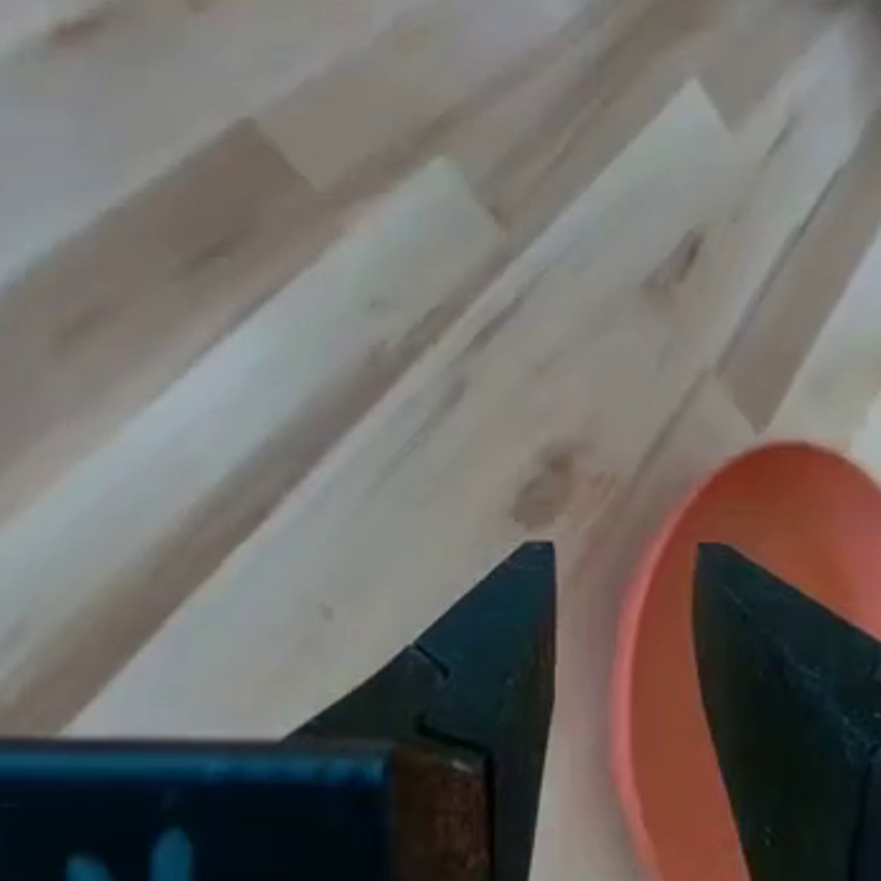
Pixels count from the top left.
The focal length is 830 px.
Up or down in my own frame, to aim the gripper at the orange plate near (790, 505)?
down

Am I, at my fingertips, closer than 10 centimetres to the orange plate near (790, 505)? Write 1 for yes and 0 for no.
0

